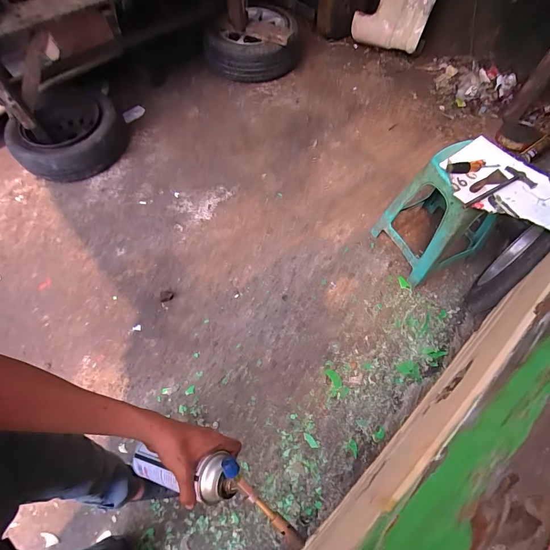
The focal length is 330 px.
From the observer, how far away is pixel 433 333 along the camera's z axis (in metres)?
1.297

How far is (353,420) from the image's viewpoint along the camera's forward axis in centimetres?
115.0

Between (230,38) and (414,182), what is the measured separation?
1.402 metres

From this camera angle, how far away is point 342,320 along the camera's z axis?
51.70 inches

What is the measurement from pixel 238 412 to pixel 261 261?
2.015ft

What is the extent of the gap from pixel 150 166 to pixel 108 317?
840 millimetres

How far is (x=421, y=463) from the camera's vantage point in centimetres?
57.4

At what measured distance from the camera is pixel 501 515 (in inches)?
13.14

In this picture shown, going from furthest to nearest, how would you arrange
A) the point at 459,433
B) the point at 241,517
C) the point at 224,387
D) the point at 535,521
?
the point at 224,387 → the point at 241,517 → the point at 459,433 → the point at 535,521

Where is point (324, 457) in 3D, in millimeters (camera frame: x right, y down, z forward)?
(164, 602, 1101)

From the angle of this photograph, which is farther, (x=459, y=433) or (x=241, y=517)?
(x=241, y=517)

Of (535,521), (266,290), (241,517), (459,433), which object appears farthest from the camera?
(266,290)

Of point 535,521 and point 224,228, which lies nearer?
point 535,521

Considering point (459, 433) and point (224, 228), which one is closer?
point (459, 433)

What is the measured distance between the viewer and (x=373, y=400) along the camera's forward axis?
118.6cm

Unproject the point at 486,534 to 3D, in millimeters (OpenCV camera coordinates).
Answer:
(209, 257, 329)

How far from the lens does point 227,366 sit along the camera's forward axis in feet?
4.093

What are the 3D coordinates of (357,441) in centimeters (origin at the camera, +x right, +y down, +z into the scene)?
(27.9, 56.2, 112.5)

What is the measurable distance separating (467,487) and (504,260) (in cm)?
117.6

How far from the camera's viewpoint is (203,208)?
155.4cm

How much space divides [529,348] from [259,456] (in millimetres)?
864

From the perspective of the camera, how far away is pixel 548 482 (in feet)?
1.058

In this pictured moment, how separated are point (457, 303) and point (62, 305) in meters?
1.600
